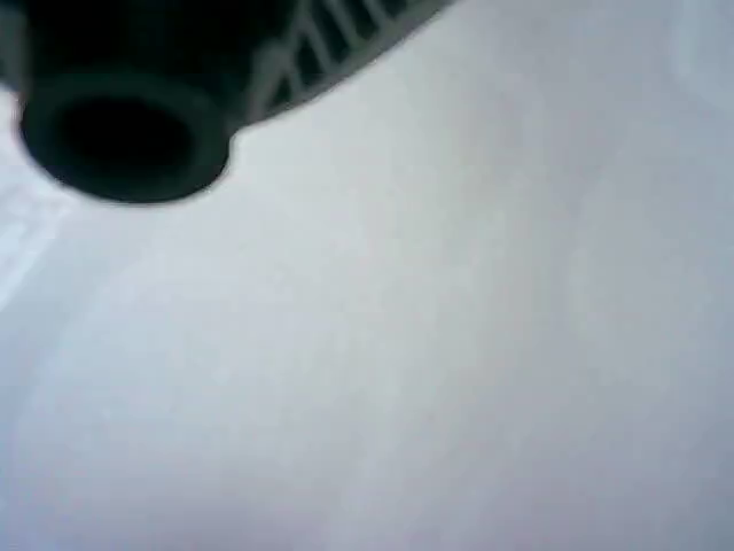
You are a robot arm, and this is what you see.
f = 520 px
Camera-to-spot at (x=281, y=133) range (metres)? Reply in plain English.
Close to 0.20 metres.
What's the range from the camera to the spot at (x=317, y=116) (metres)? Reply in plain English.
Roughly 0.19 metres.
